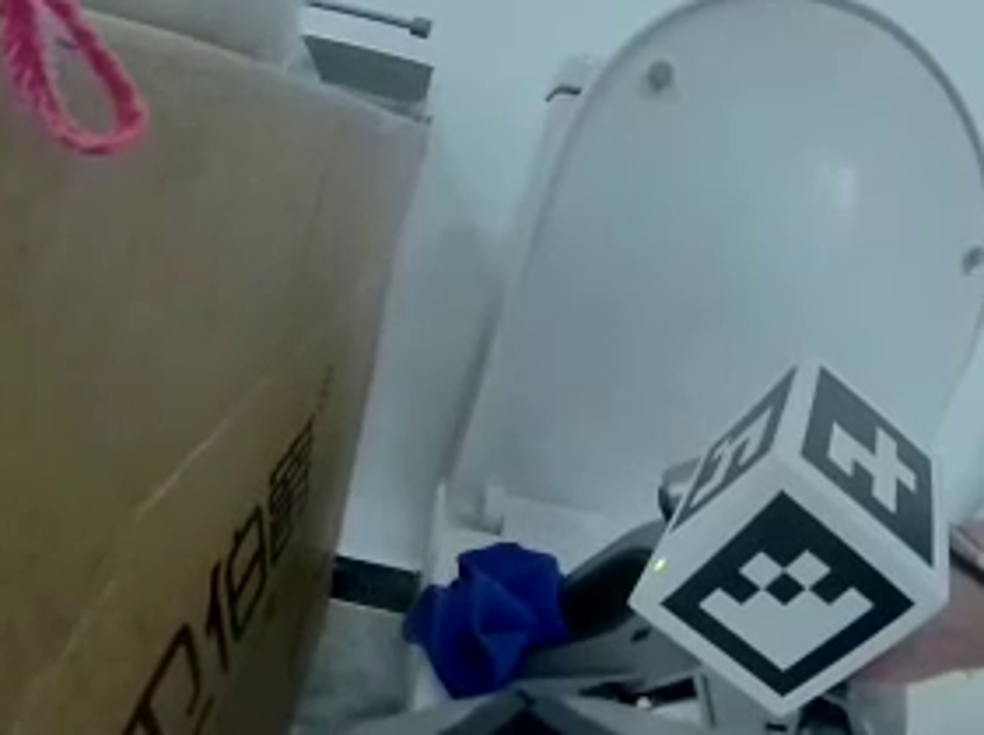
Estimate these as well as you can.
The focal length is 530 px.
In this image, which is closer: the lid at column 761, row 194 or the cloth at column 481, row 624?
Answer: the cloth
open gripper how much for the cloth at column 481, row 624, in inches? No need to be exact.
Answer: 2 inches
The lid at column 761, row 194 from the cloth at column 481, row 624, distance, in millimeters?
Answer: 303 millimeters
